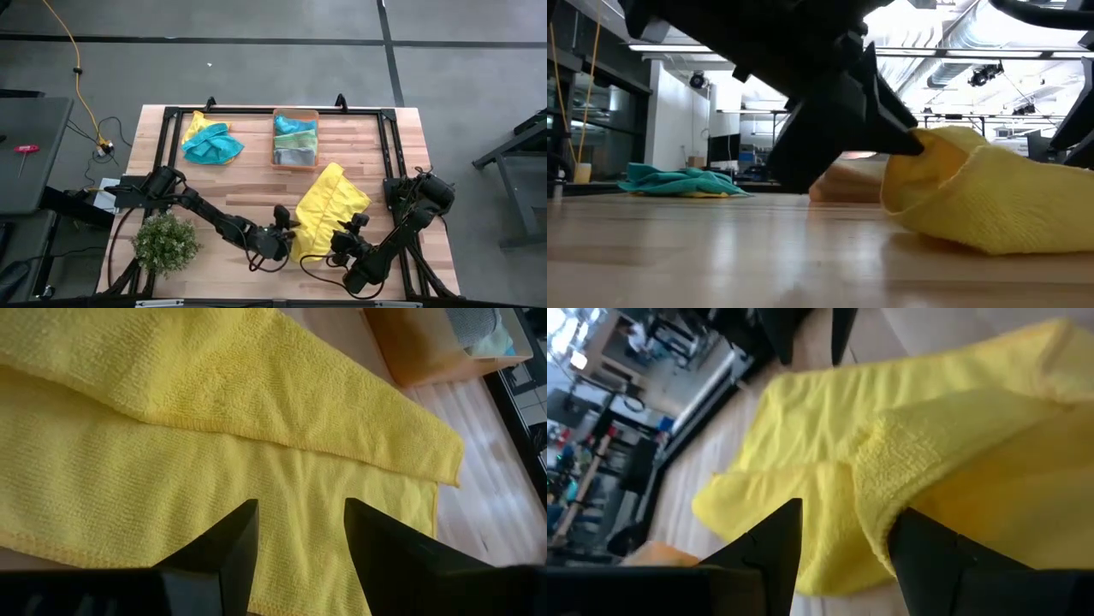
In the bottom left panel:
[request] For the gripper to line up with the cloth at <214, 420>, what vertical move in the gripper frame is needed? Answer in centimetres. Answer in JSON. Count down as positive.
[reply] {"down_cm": -2.3}
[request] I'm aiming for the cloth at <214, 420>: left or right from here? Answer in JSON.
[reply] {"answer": "left"}
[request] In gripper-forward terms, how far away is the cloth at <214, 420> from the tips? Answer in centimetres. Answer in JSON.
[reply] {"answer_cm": 6.2}
